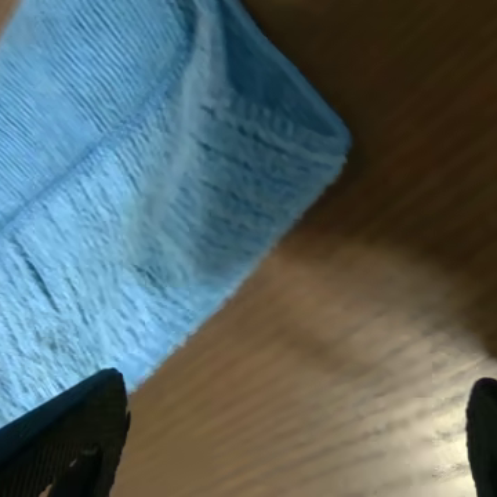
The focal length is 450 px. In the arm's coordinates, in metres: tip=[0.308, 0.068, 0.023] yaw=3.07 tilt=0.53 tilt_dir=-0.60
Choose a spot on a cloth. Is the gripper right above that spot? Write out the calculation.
Cloth: at (141, 151)
Spot straight below the gripper: (353, 351)
Offset right in the image ≈ -0.069 m
Offset up in the image ≈ 0.056 m
Image right, in the arm's axes = (cos(yaw), sin(yaw)) = (cos(3.07), sin(3.07)) = (-0.997, 0.072)
Image up, in the arm's axes = (-sin(yaw), cos(yaw)) = (-0.072, -0.997)
Move = offset right * image right + offset up * image up = -0.069 * (-0.997, 0.072) + 0.056 * (-0.072, -0.997) = (0.065, -0.061) m
New position = tip + move = (0.308, 0.068) + (0.065, -0.061) = (0.373, 0.007) m
Length of the move = sqrt(0.065^2 + (-0.061)^2) = 0.089 m
Lined up (within 0.02 m)? 0.089 >= 0.02, so no
